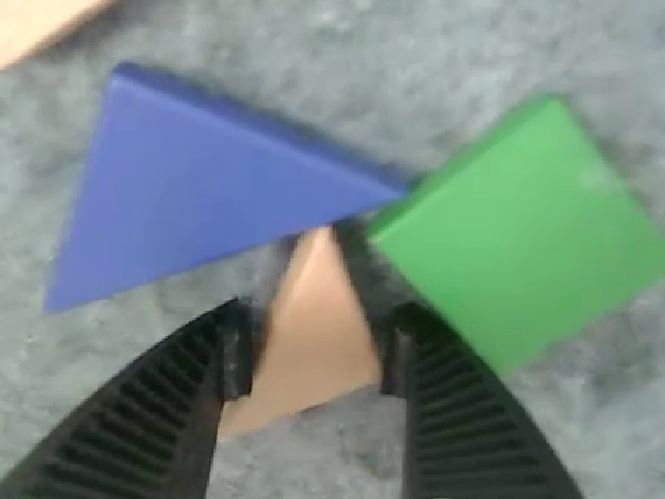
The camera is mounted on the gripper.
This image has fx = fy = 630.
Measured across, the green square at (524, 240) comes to 4 centimeters.
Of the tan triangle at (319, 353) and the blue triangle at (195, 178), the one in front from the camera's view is the blue triangle.
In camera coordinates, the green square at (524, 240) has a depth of 11 centimeters.
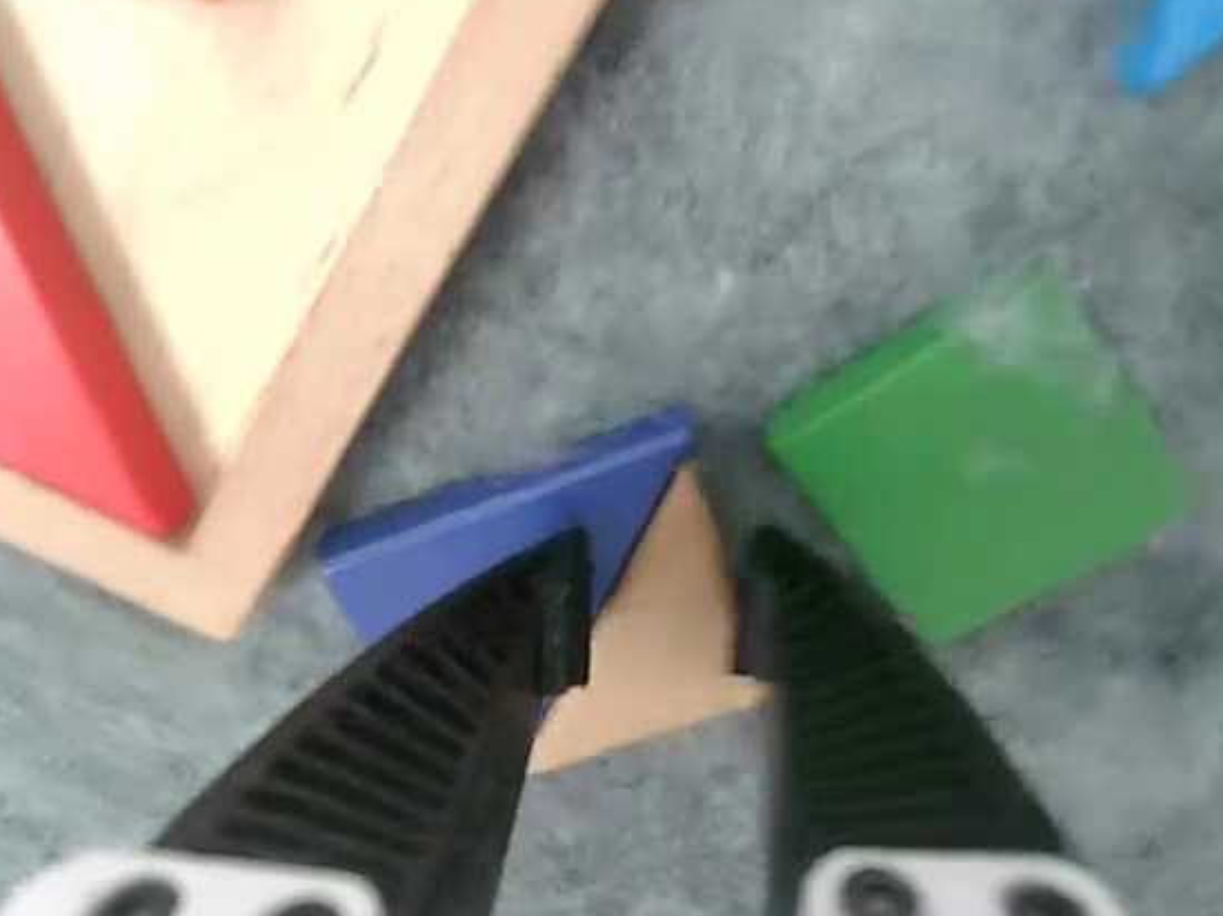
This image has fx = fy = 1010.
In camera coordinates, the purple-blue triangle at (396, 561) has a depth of 13 centimeters.
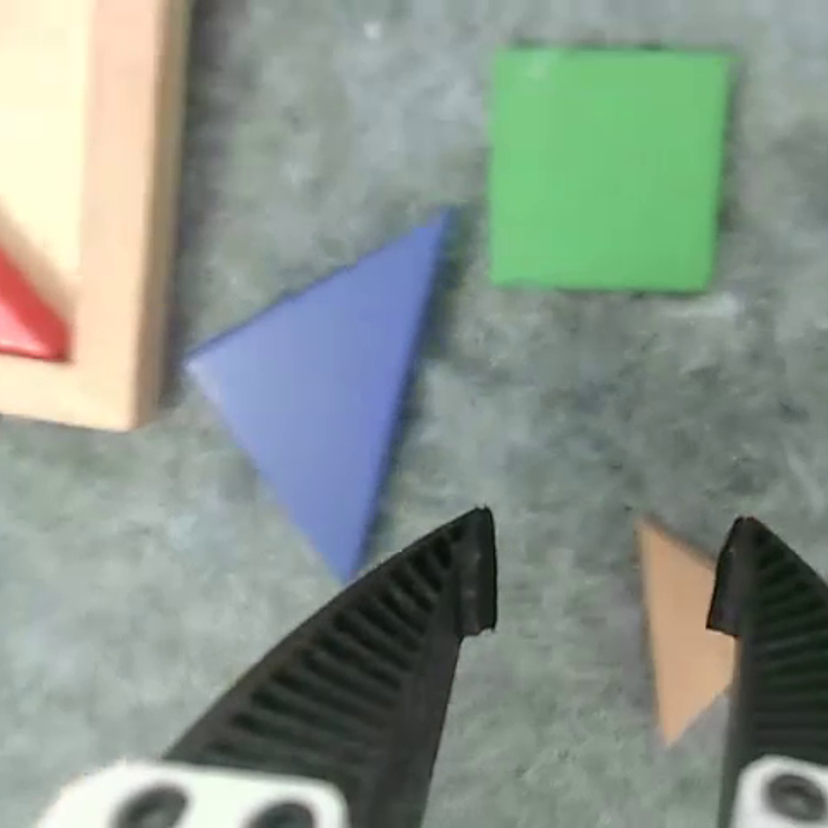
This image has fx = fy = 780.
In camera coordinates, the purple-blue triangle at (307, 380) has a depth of 13 centimeters.
